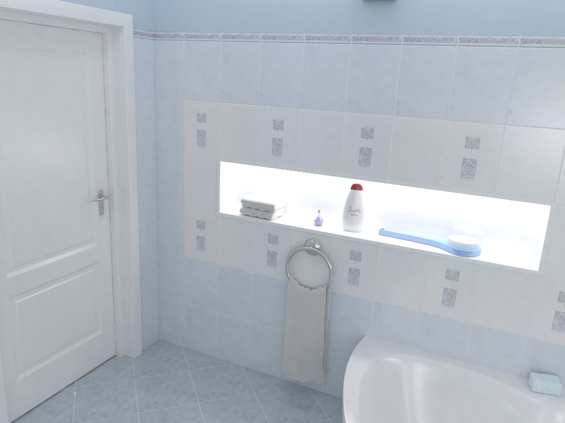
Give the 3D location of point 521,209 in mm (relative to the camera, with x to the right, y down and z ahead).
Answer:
(1192, -12, 2439)

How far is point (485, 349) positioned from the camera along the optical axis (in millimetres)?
2477

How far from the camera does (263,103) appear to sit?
271cm

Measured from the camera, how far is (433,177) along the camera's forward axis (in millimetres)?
2403

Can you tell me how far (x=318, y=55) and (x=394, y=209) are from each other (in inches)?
36.4

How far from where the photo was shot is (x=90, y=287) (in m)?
2.93

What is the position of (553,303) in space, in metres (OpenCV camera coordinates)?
(1.27, 0.43, 2.29)

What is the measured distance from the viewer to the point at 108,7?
8.46 feet

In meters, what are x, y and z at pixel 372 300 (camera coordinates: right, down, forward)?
(0.50, 0.49, 2.69)

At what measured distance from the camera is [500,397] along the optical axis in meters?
2.34

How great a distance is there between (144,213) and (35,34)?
3.89 feet

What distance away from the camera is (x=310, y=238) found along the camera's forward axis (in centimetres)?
277

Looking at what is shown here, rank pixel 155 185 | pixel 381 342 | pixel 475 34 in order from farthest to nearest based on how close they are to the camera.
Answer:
pixel 155 185 → pixel 381 342 → pixel 475 34

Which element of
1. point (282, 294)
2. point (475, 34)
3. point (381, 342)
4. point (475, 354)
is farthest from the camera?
point (282, 294)

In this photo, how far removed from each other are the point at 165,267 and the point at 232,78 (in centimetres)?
134

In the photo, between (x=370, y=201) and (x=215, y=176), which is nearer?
(x=370, y=201)

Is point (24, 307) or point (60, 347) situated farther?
point (60, 347)

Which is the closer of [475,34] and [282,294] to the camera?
[475,34]

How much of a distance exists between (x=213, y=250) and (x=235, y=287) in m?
0.27

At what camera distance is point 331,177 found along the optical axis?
2836 millimetres

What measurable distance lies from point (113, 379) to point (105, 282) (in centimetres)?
59

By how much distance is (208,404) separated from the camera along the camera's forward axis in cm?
279

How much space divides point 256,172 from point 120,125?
0.85 m
